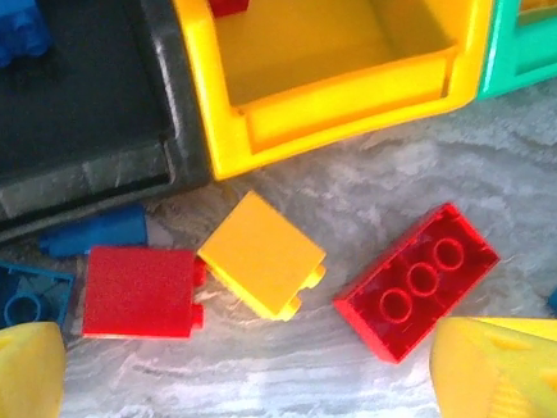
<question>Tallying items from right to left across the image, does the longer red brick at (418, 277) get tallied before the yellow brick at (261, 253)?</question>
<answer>yes</answer>
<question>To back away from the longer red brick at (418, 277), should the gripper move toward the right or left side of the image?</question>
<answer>left</answer>
